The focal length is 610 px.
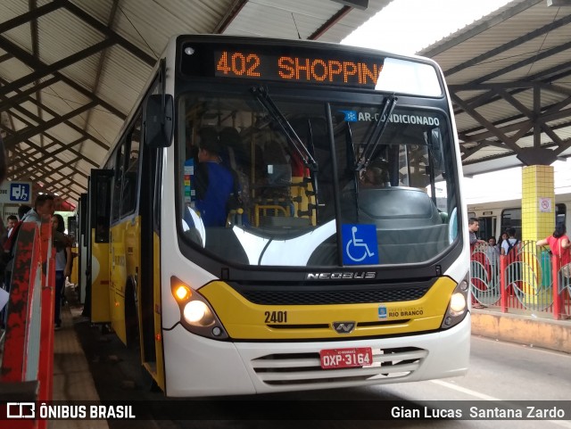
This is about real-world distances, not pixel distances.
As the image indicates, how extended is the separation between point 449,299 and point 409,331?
0.44 meters

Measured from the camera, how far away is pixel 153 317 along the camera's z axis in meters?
4.78

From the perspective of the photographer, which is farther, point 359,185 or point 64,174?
point 64,174

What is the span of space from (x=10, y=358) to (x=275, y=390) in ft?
6.40

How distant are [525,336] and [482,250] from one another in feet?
6.69

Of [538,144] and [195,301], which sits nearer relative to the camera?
[195,301]

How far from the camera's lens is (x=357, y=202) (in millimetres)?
4496

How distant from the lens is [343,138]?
459 centimetres

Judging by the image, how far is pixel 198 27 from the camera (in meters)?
11.6

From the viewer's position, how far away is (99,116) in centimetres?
2473

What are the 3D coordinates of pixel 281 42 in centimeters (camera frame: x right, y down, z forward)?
(-3, -135, 475)

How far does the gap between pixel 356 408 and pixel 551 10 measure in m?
7.46

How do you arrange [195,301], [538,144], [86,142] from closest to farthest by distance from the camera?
[195,301] < [538,144] < [86,142]

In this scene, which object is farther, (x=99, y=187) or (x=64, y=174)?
(x=64, y=174)

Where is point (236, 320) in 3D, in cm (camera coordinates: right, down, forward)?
(-32, 71, 404)

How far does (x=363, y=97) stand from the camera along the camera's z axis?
187 inches

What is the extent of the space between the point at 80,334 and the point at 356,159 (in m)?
6.59

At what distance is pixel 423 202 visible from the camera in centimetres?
480

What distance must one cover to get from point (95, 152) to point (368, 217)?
31097 mm

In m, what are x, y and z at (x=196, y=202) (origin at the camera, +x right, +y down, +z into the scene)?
(-0.63, -0.08, 4.31)

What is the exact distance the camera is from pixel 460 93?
1506 cm

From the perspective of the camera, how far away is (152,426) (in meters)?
4.67

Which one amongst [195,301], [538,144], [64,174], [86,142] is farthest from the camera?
[64,174]
